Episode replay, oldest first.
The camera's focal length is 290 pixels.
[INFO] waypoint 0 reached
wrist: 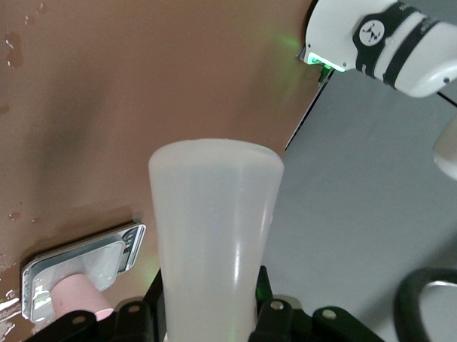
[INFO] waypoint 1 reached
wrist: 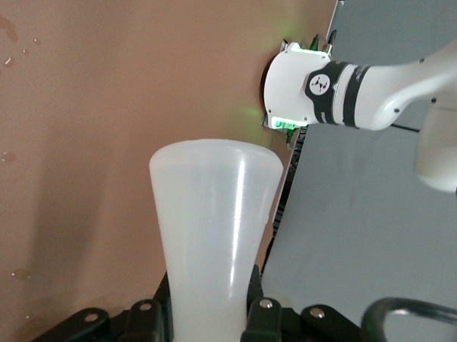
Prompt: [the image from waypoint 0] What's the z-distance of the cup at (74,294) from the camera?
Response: 43.6 centimetres

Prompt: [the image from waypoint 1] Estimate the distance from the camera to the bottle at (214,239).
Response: 11.8 centimetres

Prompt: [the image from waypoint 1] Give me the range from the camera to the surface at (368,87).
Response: 47.8 centimetres

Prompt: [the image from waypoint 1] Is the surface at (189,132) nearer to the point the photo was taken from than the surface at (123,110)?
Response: no

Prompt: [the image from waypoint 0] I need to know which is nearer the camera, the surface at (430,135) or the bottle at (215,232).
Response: the bottle at (215,232)

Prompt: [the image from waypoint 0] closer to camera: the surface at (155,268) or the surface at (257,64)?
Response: the surface at (257,64)

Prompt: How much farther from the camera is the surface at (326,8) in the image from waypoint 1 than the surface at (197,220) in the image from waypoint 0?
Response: 59.7 centimetres

